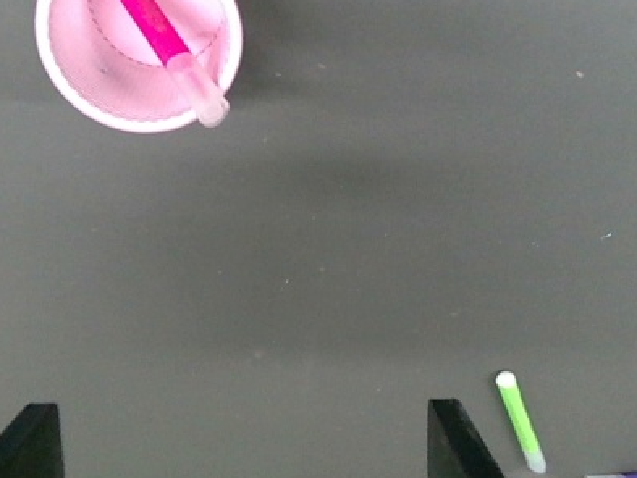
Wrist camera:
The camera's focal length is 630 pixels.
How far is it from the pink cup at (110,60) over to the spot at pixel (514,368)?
16.0 in
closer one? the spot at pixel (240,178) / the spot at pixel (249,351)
the spot at pixel (240,178)
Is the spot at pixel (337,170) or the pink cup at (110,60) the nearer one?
the pink cup at (110,60)
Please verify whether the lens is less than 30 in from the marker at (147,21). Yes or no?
yes
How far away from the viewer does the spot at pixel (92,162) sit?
15.5 in
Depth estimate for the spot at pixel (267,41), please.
14.7 in
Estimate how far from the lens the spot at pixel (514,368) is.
21.4 in
